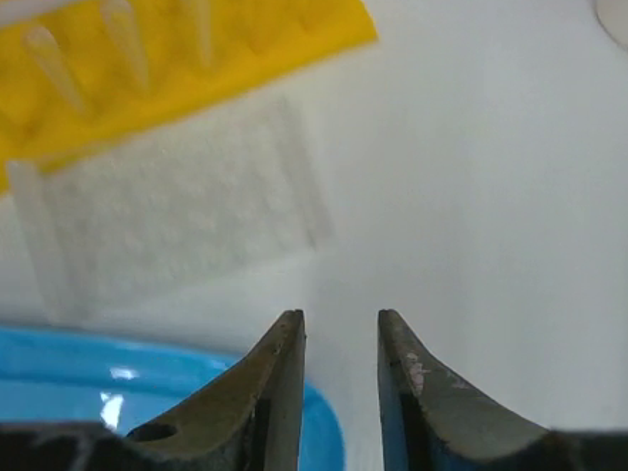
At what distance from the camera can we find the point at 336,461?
0.269 meters

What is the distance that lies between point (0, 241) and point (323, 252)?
0.161 meters

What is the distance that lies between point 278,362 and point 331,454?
0.616 ft

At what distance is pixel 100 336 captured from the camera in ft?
0.894

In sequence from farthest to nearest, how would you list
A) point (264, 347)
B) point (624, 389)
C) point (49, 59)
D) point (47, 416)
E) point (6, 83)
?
point (624, 389) → point (6, 83) → point (47, 416) → point (49, 59) → point (264, 347)

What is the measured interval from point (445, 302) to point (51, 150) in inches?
8.56

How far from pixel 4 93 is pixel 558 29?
321mm

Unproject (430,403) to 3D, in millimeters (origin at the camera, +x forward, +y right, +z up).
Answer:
(84, 18, -26)

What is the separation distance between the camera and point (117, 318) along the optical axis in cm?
28.1

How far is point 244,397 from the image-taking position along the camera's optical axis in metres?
0.089

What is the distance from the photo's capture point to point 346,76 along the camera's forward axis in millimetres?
323

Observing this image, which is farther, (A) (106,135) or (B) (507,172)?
(B) (507,172)

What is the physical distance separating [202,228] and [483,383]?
0.172m

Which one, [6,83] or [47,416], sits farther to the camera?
[6,83]

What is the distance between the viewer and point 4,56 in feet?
0.940

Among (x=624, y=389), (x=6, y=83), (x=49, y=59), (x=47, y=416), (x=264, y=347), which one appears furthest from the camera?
(x=624, y=389)

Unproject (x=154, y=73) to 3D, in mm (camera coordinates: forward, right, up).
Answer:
(295, -82, 84)

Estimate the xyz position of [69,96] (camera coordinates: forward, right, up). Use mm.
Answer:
(255, -109, 62)

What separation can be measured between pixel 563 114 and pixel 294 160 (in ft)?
0.557

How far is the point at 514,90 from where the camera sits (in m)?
0.334

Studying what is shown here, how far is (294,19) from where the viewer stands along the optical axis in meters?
0.312

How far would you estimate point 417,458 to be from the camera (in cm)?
6.4
